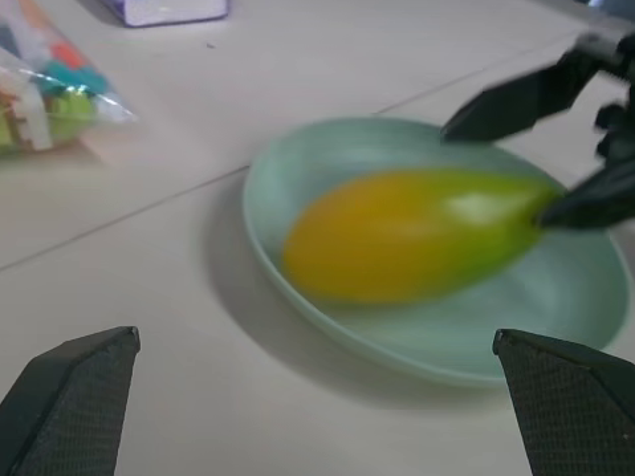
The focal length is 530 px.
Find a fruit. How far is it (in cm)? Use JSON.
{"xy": [410, 234], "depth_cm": 20.1}
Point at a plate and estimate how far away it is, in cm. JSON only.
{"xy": [569, 304], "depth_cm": 25.2}
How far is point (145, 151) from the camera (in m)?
0.304
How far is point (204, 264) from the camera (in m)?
0.248
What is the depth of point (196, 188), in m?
0.287
